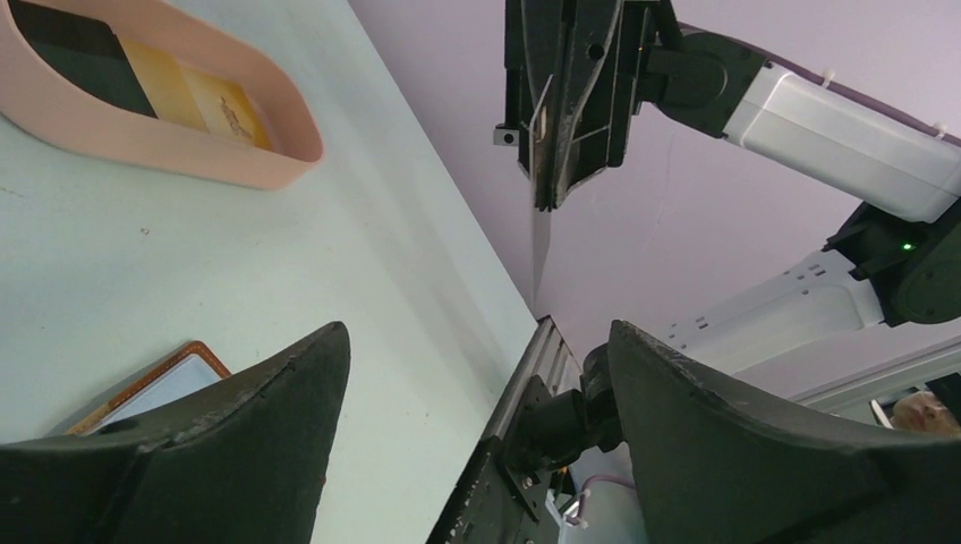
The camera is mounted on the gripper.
Operator: Operator check: the black card at [79, 57] left or right of TCP?
Robot: left
Operator: What lateral correction lines the TCP up with the tan-yellow card at [193, 96], in millimetres? Roughly is fine.
Robot: left: 187 mm
Operator: What is the Euclidean distance from the gripper fingertips to the pink oval tray at [244, 159], in millimetres? Roughly is fine.
Robot: 225 mm
Operator: How far does the TCP still need to travel forward to reach the level of the black card at [79, 57], in millimetres? Roughly is fine.
Robot: 172 mm
